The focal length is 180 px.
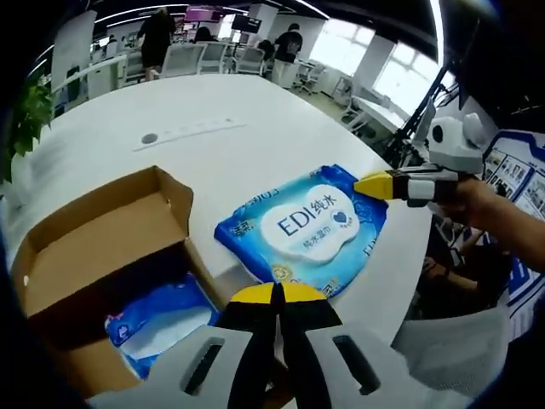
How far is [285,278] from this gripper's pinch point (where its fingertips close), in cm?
1.3

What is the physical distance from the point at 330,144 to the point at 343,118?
6.592 ft

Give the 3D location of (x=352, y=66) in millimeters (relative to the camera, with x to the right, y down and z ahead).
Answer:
(2012, -3712, 3533)

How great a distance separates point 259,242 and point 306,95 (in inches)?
178.91

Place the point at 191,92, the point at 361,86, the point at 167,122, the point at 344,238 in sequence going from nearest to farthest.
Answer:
the point at 344,238 → the point at 167,122 → the point at 191,92 → the point at 361,86

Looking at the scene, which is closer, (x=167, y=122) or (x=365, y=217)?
(x=365, y=217)

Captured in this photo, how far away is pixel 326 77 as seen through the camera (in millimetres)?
4024

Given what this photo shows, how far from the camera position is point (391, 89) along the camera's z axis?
10.489 ft

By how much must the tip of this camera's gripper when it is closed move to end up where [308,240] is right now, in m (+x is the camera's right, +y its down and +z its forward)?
(0.028, -0.018, 0.029)

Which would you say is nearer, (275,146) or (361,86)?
(275,146)

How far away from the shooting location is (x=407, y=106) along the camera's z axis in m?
3.075

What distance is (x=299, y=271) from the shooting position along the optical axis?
0.443ft

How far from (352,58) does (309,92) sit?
5.659ft

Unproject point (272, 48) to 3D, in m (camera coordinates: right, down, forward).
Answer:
(-0.112, -2.914, 2.464)

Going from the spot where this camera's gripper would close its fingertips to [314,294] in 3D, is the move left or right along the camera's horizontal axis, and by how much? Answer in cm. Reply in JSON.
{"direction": "right", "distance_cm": 2.3}

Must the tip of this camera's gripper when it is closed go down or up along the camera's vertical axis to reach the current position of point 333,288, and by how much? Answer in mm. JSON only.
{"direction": "down", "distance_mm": 20}

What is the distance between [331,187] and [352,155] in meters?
0.377

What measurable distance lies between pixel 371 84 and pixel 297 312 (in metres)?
5.187

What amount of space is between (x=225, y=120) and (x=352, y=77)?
16.512 feet

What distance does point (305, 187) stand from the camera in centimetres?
19.7

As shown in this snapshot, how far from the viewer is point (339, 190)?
8.00 inches

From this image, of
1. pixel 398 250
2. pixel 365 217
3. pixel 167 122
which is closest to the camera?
pixel 365 217

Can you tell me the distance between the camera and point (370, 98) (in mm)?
3556

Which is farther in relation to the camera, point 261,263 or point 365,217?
point 365,217

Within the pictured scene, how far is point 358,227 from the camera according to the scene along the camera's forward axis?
17.3cm

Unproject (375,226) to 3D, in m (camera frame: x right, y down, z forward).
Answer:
(0.108, 0.026, 0.181)

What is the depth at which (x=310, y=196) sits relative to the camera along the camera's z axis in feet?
0.622
